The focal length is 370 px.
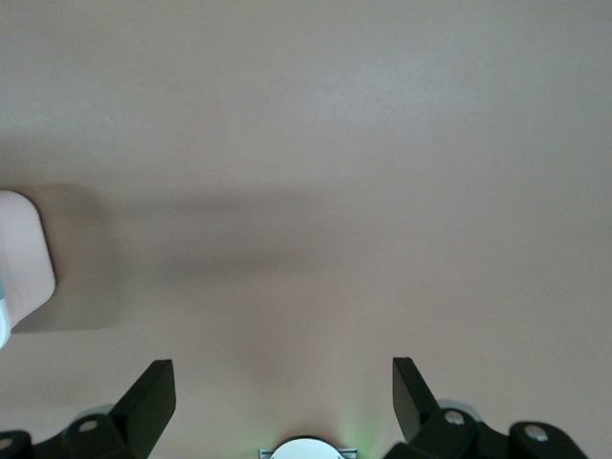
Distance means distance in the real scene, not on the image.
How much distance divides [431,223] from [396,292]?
0.414 feet

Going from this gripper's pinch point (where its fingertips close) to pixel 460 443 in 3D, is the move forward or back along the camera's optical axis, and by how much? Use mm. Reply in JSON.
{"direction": "back", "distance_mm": 70}

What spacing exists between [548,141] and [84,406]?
3.007 ft

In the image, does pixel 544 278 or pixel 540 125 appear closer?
pixel 540 125

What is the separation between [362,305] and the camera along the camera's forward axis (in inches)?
24.28

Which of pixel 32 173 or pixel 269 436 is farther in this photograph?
pixel 269 436

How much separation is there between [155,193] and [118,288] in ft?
0.596

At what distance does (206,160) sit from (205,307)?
24.7 centimetres

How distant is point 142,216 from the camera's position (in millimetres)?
594

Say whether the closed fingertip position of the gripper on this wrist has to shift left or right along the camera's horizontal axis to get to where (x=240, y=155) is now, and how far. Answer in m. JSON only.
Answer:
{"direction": "left", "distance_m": 0.092}

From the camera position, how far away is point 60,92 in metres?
0.551

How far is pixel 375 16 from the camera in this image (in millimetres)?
509

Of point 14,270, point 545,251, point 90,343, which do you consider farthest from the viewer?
point 90,343

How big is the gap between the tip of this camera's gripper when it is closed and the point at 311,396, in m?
0.555

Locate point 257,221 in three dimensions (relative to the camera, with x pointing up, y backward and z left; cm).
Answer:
(1.5, -58.8, 8.0)

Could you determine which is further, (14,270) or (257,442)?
(257,442)

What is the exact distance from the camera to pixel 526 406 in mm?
652

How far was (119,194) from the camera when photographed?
58.7 cm

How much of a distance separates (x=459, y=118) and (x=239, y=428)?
0.657 m

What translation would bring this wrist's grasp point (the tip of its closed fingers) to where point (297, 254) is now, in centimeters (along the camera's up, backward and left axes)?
(2.1, -43.6, 0.6)

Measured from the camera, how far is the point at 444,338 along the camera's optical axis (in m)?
0.626

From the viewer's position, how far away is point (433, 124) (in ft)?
1.776

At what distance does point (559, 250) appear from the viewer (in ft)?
1.902

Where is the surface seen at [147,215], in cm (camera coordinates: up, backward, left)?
(2.5, -59.3, 25.8)

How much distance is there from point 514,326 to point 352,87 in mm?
470

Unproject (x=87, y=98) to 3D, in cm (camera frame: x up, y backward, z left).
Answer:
(20.0, -55.2, 33.3)

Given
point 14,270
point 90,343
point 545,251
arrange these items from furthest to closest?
point 90,343
point 545,251
point 14,270
